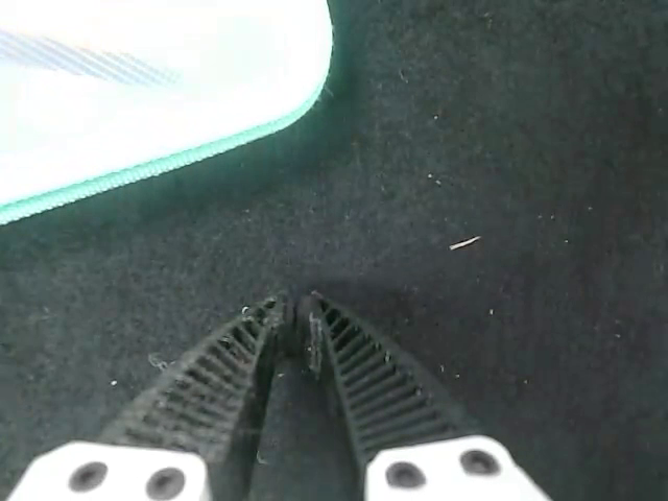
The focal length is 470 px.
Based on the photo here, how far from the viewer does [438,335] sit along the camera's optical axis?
144mm

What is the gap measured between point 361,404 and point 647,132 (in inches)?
5.04

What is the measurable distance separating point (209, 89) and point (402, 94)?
0.194 ft

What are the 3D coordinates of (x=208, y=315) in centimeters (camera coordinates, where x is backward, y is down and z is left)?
(-14.2, 2.1, 3.6)

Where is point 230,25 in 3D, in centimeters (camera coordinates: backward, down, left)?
(-14.5, -6.7, 3.0)

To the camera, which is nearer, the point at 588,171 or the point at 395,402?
the point at 395,402

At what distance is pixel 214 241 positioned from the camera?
0.469 ft

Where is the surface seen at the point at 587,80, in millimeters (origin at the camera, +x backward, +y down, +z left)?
(-149, -51, -81)

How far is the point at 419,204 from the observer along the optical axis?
146 millimetres

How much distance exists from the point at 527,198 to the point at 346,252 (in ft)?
0.193

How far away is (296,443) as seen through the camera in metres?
0.141

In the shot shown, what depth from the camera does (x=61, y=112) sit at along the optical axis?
141 mm

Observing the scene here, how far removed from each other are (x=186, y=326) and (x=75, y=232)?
4.3 cm

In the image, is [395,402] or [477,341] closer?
[395,402]

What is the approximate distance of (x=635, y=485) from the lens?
144 mm

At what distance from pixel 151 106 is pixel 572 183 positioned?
13.1 cm

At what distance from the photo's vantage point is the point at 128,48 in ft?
0.469

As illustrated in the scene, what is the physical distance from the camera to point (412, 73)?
0.486ft

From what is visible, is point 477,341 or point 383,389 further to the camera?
point 477,341

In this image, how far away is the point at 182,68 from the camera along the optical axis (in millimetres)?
144

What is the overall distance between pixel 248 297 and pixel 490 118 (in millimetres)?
93
